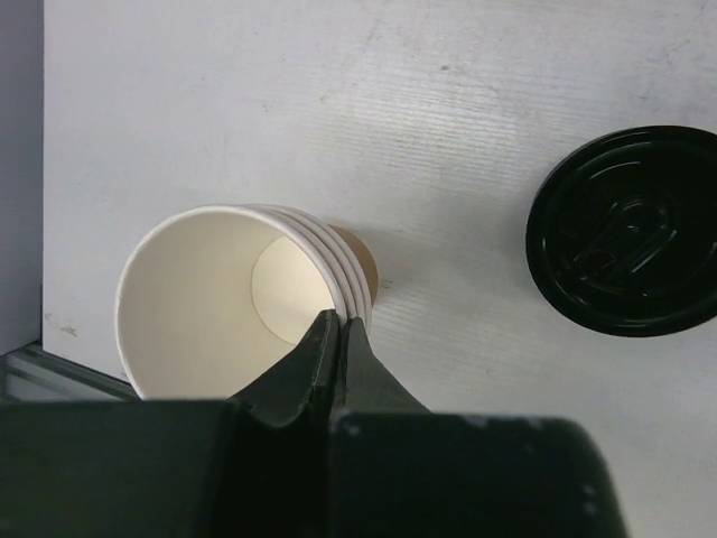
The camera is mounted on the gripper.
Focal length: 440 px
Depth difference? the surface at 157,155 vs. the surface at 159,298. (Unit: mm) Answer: 136 millimetres
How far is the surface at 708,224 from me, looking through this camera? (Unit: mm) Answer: 181 millimetres
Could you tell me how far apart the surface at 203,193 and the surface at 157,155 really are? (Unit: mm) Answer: 45 millimetres
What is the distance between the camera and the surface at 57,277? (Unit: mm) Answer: 363 millimetres
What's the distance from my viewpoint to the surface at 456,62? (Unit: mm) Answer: 245 millimetres
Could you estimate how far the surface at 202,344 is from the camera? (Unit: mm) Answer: 193 millimetres
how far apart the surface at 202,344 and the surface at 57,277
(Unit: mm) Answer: 250 millimetres
